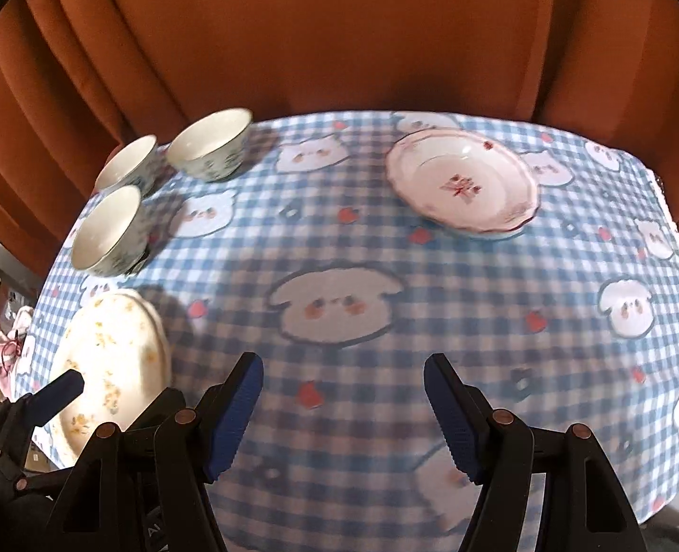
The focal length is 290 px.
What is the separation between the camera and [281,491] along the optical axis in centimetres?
18.1

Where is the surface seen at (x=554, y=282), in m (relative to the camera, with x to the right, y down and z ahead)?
(0.222, 0.005, 0.243)

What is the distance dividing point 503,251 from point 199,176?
0.371 m

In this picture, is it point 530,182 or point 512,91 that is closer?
point 530,182

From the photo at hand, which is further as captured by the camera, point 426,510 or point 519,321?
point 519,321

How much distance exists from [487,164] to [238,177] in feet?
1.092

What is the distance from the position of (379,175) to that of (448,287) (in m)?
0.167

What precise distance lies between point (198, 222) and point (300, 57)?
0.282 meters

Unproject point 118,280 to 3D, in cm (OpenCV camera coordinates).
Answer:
(-29.7, 0.4, 31.0)

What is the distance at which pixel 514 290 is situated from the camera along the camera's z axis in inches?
9.64

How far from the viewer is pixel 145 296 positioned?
0.954 feet

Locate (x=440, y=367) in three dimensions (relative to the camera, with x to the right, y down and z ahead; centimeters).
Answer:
(3.6, 3.3, 9.6)

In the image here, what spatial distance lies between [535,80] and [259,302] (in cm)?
49.9

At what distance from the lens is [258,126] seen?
0.444 metres

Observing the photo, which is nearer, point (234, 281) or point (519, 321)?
point (519, 321)

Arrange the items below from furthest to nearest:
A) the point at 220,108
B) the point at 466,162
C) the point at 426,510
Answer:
1. the point at 220,108
2. the point at 466,162
3. the point at 426,510

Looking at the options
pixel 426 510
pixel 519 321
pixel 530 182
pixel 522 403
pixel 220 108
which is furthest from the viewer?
pixel 220 108

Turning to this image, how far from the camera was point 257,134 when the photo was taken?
1.414ft

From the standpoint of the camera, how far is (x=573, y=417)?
0.570ft

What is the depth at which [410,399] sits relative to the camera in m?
0.210

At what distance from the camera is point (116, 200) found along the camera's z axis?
29.7 cm

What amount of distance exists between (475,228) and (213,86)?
450mm

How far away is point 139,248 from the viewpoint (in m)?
0.284
